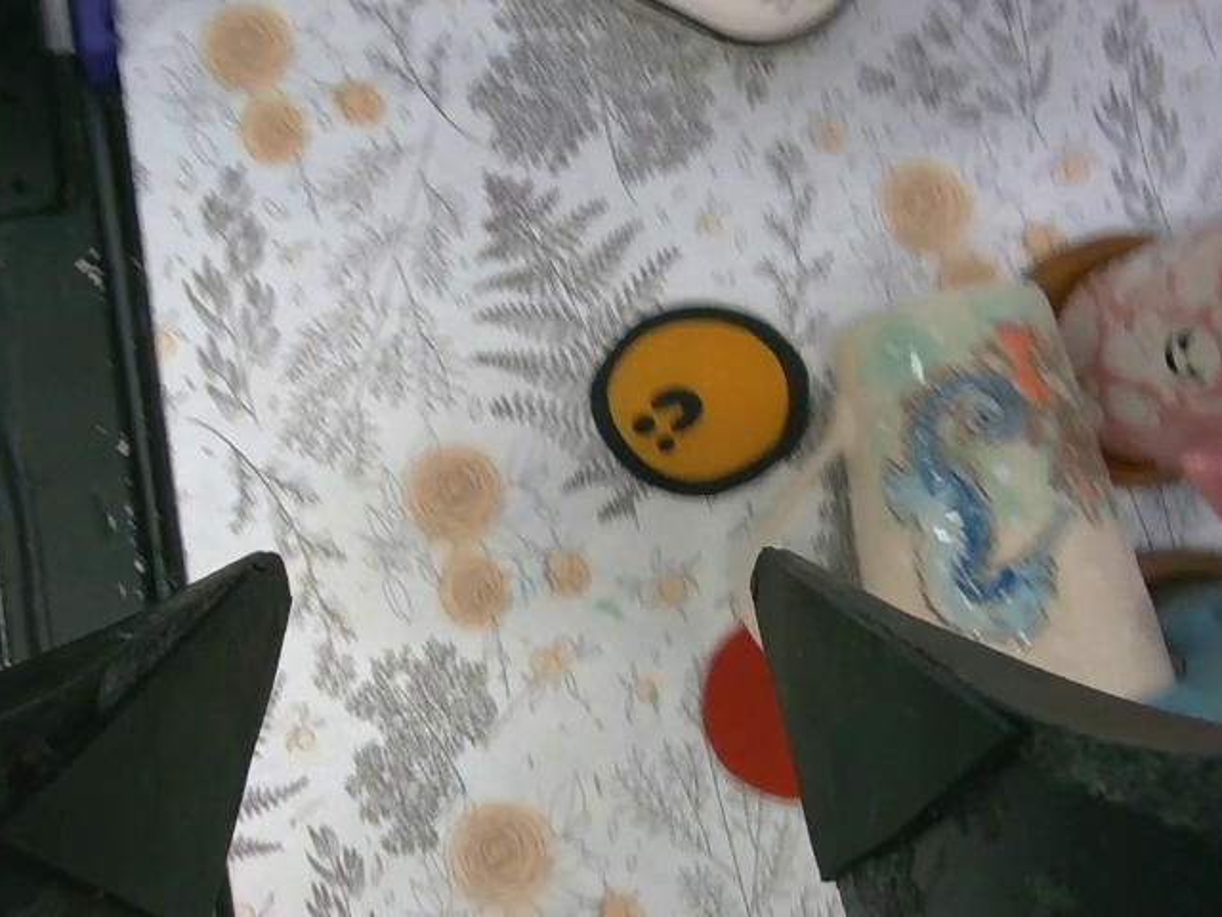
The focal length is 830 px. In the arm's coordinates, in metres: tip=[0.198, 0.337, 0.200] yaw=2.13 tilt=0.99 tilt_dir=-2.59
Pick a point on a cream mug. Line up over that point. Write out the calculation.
Cream mug: pixel (990, 539)
Where the gripper would land: (517, 567)
Offset right in the picture ≈ 0.149 m
Offset up in the picture ≈ 0.008 m
Picture right, in the arm's axes = (cos(yaw), sin(yaw)) = (cos(2.13), sin(2.13)) = (-0.531, 0.848)
Picture up, in the arm's axes = (-sin(yaw), cos(yaw)) = (-0.848, -0.531)
Move = offset right × picture right + offset up × picture up = 0.149 × (-0.531, 0.848) + 0.008 × (-0.848, -0.531) = (-0.086, 0.122) m
Target = tip + move = (0.198, 0.337) + (-0.086, 0.122) = (0.112, 0.459) m
Distance to move = √((-0.086)² + 0.122²) = 0.149 m
Lined up already (within 0.02 m)? 0.149 ≥ 0.02, so no
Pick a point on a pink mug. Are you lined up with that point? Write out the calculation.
Pink mug: pixel (1192, 323)
Where the gripper would land: (517, 567)
Offset right in the picture ≈ 0.221 m
Offset up in the picture ≈ 0.078 m
Picture right, in the arm's axes = (cos(yaw), sin(yaw)) = (cos(2.13), sin(2.13)) = (-0.531, 0.848)
Picture up, in the arm's axes = (-sin(yaw), cos(yaw)) = (-0.848, -0.531)
Move = offset right × picture right + offset up × picture up = 0.221 × (-0.531, 0.848) + 0.078 × (-0.848, -0.531) = (-0.183, 0.146) m
Target = tip + move = (0.198, 0.337) + (-0.183, 0.146) = (0.015, 0.483) m
Distance to move = √((-0.183)² + 0.146²) = 0.234 m
Lined up (within 0.02 m)? 0.234 ≥ 0.02, so no
